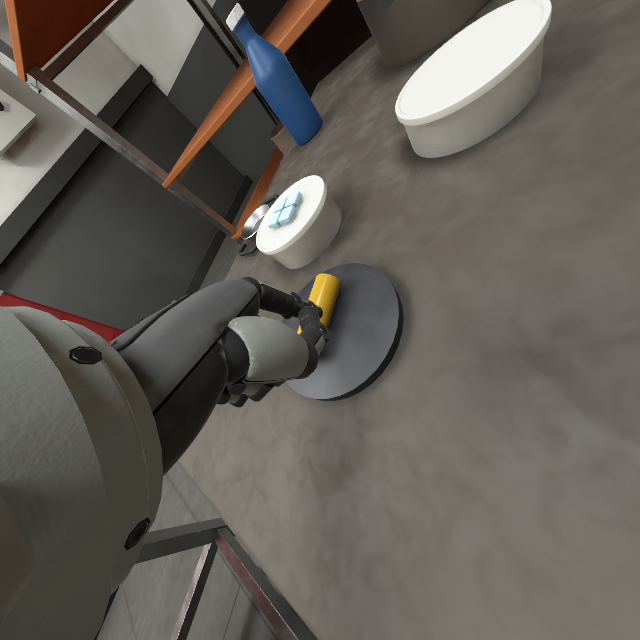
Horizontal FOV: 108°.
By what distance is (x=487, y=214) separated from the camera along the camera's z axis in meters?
0.238

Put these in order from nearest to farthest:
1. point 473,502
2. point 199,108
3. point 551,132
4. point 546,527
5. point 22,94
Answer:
point 546,527
point 473,502
point 551,132
point 22,94
point 199,108

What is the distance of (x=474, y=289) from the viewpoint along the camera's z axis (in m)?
0.215

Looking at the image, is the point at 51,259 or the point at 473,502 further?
the point at 51,259

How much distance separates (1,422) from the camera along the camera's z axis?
0.082ft

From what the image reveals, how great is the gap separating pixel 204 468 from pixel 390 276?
375 millimetres

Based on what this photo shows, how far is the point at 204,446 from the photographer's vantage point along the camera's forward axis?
36.1 centimetres

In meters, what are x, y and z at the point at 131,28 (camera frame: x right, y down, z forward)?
(-1.761, -2.723, 2.168)

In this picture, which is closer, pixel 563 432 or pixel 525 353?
pixel 563 432

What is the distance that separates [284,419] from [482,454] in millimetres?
203

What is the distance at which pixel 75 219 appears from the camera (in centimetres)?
214.6

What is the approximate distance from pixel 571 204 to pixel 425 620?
32.8 cm

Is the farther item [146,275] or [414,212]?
[146,275]

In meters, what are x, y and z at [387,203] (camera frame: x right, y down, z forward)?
(0.098, -0.169, 0.337)

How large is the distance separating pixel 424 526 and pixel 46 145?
11.406ft

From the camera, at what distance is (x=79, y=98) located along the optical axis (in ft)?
7.043

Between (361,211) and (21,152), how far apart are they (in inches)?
125.67

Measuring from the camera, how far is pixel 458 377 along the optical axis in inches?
7.62

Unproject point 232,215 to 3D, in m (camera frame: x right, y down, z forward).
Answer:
(-1.210, -1.445, 3.209)

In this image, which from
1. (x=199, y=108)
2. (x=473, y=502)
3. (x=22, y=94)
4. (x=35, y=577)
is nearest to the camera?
(x=35, y=577)

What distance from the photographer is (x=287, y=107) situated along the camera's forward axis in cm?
57.1

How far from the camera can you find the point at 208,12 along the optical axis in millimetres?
1583

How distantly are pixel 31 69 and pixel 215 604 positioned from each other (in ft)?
8.176
